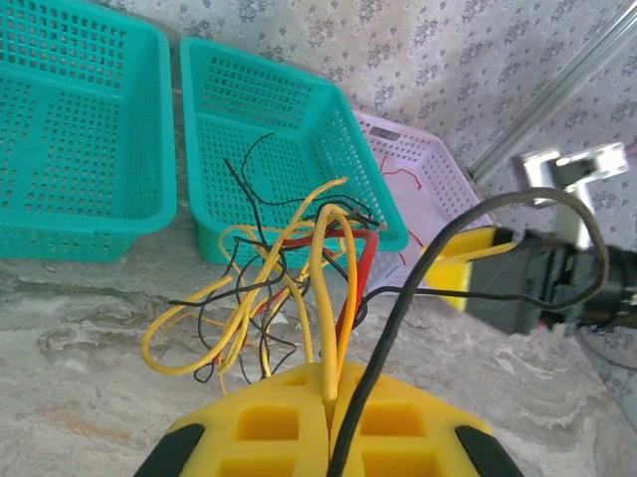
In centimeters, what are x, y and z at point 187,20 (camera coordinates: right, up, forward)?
(-19.3, 31.1, 54.9)

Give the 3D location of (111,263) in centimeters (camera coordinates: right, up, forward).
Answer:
(-21.7, -2.5, 39.8)

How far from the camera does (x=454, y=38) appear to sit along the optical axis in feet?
2.248

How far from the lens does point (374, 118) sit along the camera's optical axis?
2.285 feet

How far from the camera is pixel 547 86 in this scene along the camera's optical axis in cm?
83.3

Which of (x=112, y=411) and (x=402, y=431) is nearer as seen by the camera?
(x=402, y=431)

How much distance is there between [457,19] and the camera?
65.6cm

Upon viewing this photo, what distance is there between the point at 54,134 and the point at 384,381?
52.4 centimetres

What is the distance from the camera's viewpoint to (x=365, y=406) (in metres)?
0.071

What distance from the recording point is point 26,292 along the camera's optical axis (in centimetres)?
34.5

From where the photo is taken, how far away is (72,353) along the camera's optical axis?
0.333m

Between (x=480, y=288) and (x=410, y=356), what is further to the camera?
(x=410, y=356)

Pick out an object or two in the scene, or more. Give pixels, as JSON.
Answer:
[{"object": "cables", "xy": [270, 288]}]

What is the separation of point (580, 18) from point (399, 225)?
59.8 centimetres

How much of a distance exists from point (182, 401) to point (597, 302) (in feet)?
1.118

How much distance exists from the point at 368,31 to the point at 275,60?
0.160 meters

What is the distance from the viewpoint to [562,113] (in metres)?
0.834

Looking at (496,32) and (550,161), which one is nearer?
(550,161)
